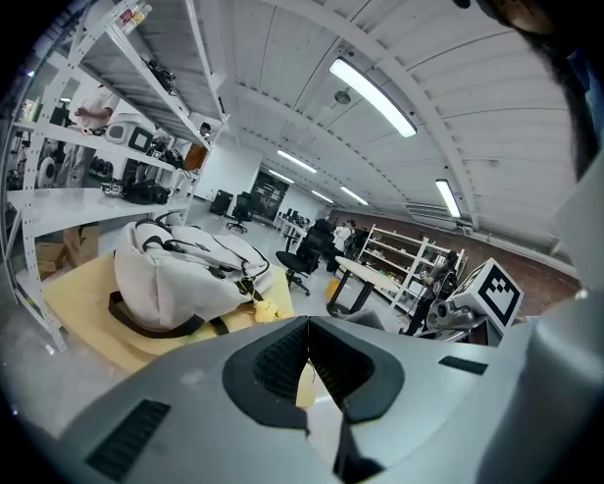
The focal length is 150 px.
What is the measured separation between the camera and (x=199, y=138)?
1307mm

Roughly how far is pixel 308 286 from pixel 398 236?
334.2cm

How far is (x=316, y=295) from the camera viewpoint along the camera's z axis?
91.83 inches

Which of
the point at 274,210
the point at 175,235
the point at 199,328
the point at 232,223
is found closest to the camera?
the point at 199,328

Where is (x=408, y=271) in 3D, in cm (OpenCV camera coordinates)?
(284.4, 78.2, 341.6)

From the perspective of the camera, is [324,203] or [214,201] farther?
[324,203]

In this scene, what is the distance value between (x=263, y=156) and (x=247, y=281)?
539.0 cm

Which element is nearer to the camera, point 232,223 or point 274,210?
point 232,223

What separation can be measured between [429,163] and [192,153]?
152.15 inches

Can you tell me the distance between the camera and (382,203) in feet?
15.453

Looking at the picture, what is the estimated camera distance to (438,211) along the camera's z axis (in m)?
2.915

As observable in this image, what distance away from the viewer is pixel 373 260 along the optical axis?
15.129 ft

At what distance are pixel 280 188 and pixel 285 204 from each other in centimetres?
60.9

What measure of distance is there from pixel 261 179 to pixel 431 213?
530.1 centimetres

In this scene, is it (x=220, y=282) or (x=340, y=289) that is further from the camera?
(x=340, y=289)

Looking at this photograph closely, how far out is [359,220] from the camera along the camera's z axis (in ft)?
18.206

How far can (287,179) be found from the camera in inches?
195.63

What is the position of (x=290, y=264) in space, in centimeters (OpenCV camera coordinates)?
(-15.1, 30.2, 196.6)

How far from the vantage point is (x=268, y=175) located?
485.4 centimetres

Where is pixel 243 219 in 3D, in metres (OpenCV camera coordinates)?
(-1.795, -0.698, 4.389)

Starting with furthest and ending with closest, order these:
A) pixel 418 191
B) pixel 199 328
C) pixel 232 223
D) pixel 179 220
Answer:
pixel 232 223
pixel 418 191
pixel 179 220
pixel 199 328

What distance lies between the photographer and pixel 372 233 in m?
4.956

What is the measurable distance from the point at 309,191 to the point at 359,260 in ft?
9.970
